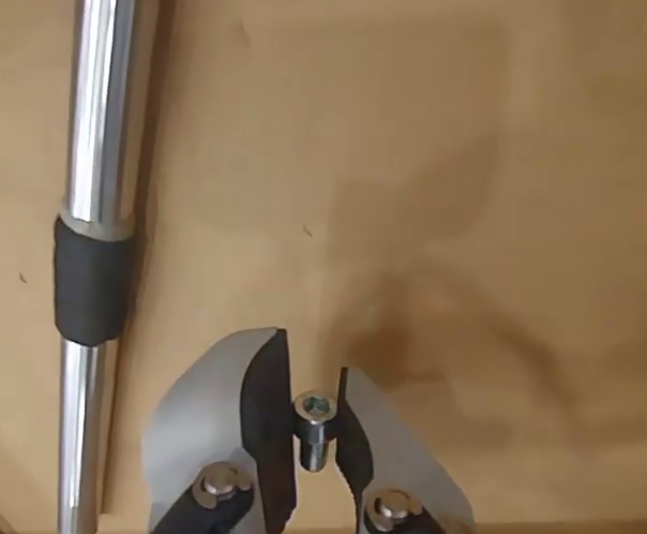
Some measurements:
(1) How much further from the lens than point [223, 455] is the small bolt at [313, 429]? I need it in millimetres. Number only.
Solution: 21
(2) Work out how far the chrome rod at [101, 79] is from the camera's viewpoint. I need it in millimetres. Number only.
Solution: 105
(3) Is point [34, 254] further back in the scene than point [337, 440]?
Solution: yes
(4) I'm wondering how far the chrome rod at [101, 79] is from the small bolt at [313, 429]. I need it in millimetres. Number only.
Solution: 84
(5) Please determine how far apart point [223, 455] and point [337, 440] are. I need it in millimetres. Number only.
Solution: 30
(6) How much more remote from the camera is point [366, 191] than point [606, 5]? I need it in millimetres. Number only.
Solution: 22
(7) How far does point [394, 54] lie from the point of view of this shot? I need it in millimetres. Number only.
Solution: 107
